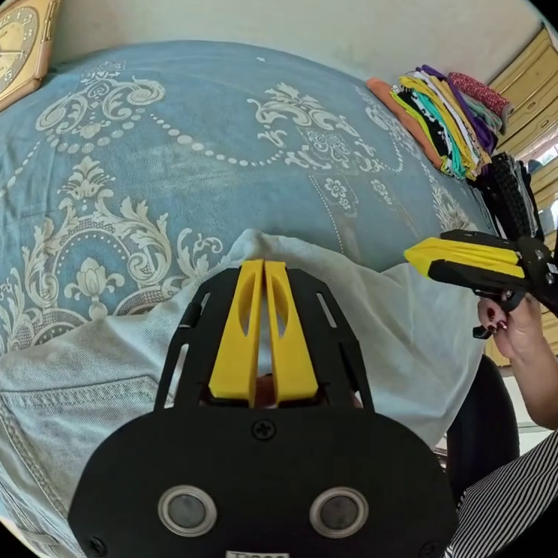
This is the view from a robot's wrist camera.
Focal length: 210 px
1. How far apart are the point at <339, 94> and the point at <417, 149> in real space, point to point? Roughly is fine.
371 mm
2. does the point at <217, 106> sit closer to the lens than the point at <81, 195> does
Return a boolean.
False
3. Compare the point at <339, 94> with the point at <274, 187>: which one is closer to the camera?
The point at <274, 187>
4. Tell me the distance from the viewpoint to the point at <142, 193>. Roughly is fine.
226 mm
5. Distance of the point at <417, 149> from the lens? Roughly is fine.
632 mm
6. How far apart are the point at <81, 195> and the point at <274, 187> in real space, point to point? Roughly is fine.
284 mm
